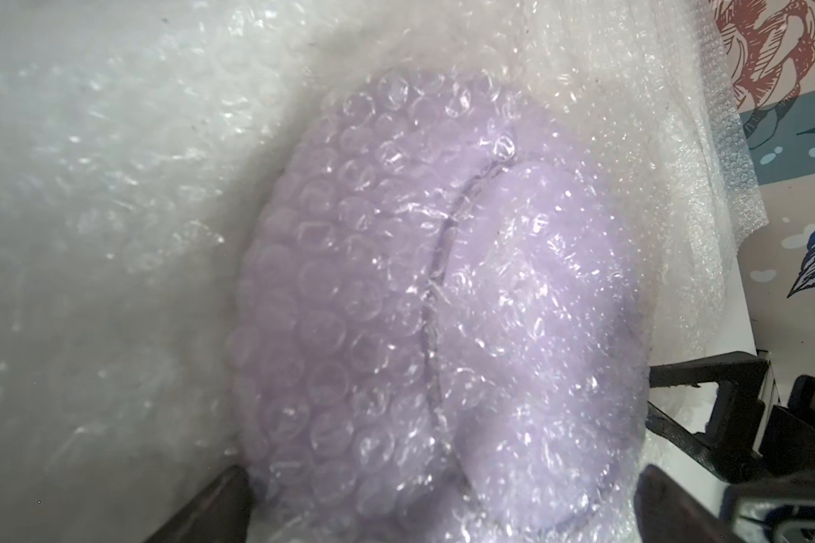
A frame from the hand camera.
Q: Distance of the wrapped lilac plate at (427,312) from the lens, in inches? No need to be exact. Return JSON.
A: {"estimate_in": 4}
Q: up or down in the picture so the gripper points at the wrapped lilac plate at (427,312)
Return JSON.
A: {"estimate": "up"}
